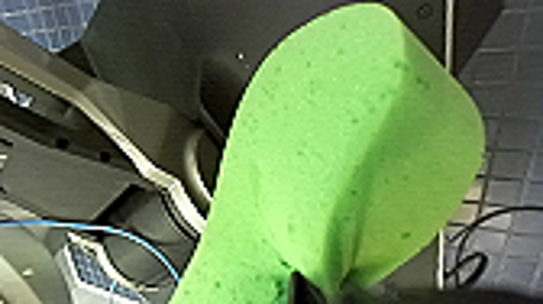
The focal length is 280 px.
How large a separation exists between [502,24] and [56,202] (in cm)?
60.1

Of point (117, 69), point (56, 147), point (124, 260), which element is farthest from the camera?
point (117, 69)

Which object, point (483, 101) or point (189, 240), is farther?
point (483, 101)

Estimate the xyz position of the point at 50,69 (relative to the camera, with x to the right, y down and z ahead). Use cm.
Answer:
(-16.7, -6.6, 22.0)

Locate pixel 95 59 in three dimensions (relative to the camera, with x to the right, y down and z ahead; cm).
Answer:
(-25.2, -14.2, 42.3)

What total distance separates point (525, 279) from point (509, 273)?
0.082 ft

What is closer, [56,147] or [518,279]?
[56,147]

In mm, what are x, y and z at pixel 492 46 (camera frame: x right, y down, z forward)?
(343, -161, 420)

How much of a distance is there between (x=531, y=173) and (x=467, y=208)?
10.8cm

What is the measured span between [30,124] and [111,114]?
52 mm

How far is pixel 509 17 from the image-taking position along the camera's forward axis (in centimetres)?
40.2

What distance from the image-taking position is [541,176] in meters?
0.45

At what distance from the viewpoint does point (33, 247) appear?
0.55 m

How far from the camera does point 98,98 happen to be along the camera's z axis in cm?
22.9

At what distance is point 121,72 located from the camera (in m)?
0.40

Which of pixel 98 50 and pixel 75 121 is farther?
pixel 98 50

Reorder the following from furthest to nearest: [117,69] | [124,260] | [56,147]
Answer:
[117,69] > [124,260] > [56,147]

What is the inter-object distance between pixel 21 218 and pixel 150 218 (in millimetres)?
137

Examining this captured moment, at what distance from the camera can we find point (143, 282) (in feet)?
0.96

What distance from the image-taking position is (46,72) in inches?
8.56

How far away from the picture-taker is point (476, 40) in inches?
10.02

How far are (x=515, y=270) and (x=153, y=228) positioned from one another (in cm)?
61.7

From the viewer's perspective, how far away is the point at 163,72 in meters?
0.35
